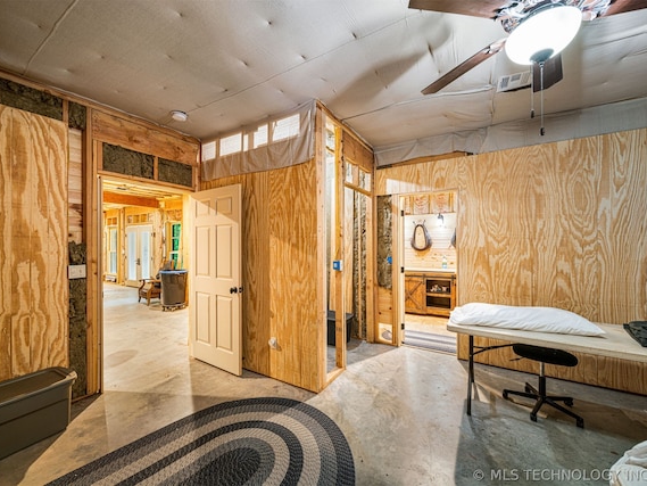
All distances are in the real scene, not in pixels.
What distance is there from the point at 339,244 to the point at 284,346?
1242 millimetres

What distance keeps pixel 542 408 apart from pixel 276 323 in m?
2.59

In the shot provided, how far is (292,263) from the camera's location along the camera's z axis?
9.03ft

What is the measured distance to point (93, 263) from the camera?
264 centimetres

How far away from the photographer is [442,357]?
340 centimetres

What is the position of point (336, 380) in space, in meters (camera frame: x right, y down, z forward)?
(0.14, 1.48, 2.85)

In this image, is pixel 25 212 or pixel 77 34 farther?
pixel 25 212

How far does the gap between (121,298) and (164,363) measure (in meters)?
5.27

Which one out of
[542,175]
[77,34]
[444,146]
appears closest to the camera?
[77,34]

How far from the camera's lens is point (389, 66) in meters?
2.13

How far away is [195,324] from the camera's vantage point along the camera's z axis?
3492mm

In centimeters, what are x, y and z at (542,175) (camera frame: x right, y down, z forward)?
(244, -75, 290)

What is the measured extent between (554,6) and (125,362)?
16.2 ft

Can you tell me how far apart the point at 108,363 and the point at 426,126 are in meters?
4.90

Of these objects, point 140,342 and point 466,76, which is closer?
point 466,76

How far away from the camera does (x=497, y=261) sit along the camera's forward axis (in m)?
3.13

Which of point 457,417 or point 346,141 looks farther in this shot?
point 346,141

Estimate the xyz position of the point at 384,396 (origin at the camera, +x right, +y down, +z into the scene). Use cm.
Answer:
(60, 149, 256)

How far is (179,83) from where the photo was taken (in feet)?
7.75

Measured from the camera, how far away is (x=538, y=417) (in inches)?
87.1

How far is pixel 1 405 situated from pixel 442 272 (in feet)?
18.2

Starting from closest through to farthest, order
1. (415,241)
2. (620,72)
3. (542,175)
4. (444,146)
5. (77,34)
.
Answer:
1. (77,34)
2. (620,72)
3. (542,175)
4. (444,146)
5. (415,241)

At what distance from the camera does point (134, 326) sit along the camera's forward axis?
4.86 meters
